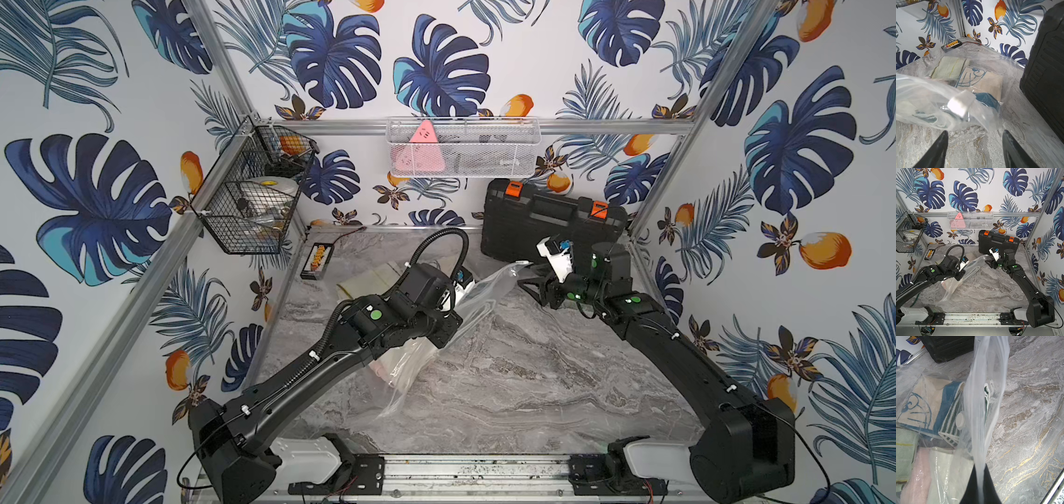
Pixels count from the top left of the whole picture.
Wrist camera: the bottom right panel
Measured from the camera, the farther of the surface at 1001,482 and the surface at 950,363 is the surface at 950,363.
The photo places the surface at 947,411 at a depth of 36 cm.
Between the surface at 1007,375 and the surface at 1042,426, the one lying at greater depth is the surface at 1007,375.
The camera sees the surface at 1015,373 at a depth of 38 cm.
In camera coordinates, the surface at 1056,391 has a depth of 36 cm.
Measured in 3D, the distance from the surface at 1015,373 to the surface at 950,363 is 29 cm.
